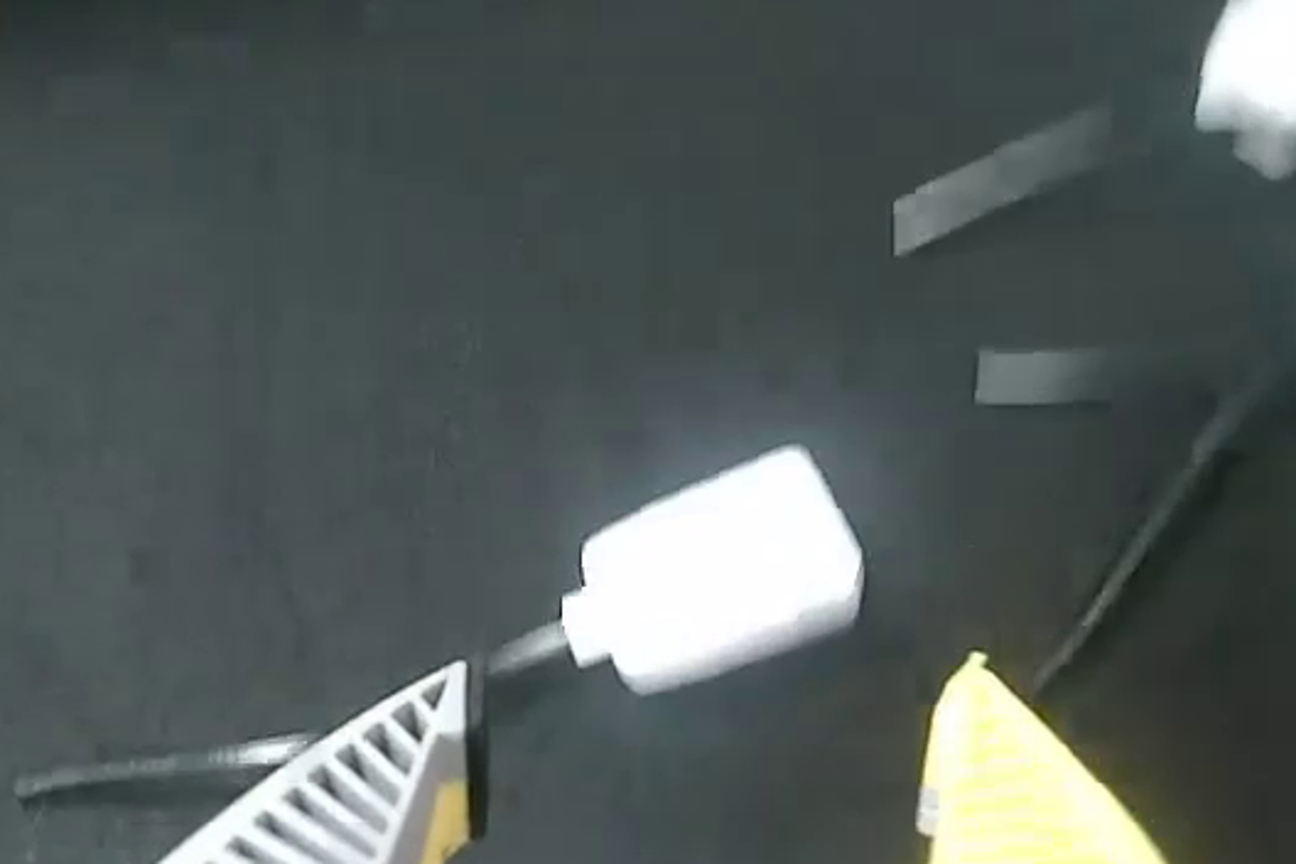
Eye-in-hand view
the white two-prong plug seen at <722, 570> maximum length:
2 in
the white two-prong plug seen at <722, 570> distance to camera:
8 in
